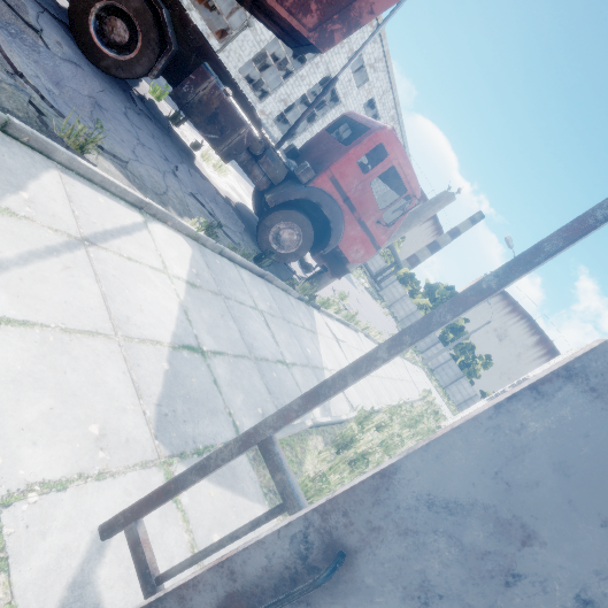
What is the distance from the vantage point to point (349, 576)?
995 mm

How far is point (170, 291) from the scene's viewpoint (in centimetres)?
403

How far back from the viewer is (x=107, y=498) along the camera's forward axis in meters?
2.08

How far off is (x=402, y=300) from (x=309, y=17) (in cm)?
5212

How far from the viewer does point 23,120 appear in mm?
3682

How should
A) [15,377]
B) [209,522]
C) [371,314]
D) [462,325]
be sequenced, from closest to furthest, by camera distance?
1. [15,377]
2. [209,522]
3. [371,314]
4. [462,325]

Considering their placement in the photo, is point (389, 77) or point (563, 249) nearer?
point (563, 249)

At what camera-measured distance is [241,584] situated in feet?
3.57

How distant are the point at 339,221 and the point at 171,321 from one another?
5.23m

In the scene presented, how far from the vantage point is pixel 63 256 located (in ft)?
9.79

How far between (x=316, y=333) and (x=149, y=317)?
205 inches

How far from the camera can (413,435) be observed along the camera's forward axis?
975 cm

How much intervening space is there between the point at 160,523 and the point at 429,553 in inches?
74.3

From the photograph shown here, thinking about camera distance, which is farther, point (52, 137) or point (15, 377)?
point (52, 137)

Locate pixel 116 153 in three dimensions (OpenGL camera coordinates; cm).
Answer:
(-235, 189, -488)

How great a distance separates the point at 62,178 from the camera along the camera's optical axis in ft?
11.9

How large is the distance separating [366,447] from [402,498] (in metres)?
5.15

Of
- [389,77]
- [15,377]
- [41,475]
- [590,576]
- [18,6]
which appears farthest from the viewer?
[389,77]

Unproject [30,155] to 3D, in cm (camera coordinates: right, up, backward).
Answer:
(-238, 129, -343)

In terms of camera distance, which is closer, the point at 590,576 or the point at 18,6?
the point at 590,576

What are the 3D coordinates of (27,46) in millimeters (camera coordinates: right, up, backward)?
(-3203, 2988, -4606)

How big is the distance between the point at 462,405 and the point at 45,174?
2135 inches

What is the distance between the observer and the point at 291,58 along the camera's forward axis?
127 ft
